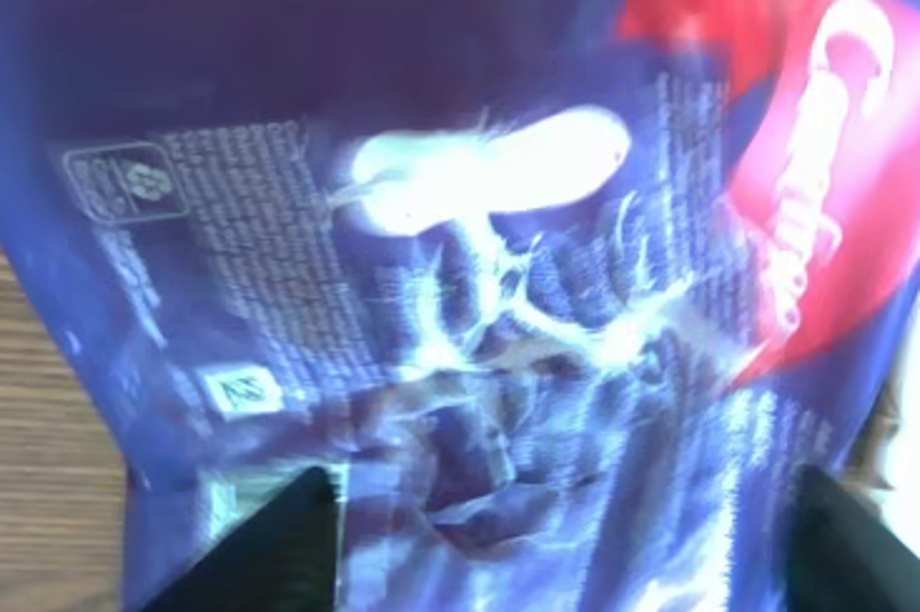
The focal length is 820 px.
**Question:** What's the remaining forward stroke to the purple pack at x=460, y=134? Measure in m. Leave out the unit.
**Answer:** 0.007

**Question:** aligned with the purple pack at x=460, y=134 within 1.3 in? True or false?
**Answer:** false

